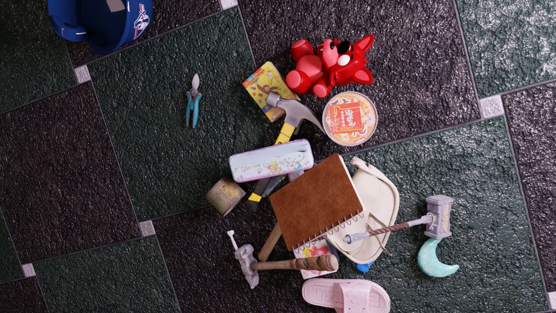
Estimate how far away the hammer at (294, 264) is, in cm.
103.5
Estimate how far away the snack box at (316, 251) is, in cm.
105.6
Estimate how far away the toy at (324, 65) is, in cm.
94.1
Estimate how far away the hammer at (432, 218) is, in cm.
90.6
